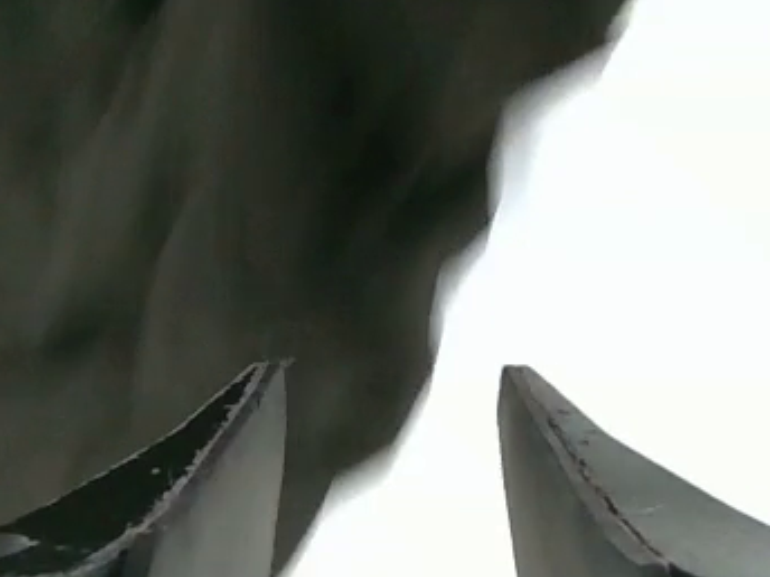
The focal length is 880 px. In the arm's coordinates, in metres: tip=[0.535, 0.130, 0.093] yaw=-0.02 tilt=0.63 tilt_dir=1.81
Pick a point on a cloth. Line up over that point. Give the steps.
Cloth: pixel (121, 74)
Going straight down, the gripper lands at: (443, 279)
Error right in the image ≈ -0.075 m
Error up in the image ≈ 0.048 m
Image right, in the arm's axes = (cos(yaw), sin(yaw)) = (cos(-0.02), sin(-0.02)) = (1.000, -0.020)
Image up, in the arm's axes = (-sin(yaw), cos(yaw)) = (0.020, 1.000)
Move = error right · image right + error up · image up = -0.075 · (1.000, -0.020) + 0.048 · (0.020, 1.000) = (-0.074, 0.050) m
Target = tip + move = (0.535, 0.130) + (-0.074, 0.050) = (0.461, 0.180) m
Length of the move = √((-0.074)² + 0.050²) = 0.089 m
Lined up to begin with (within 0.02 m)? 0.089 ≥ 0.02, so no
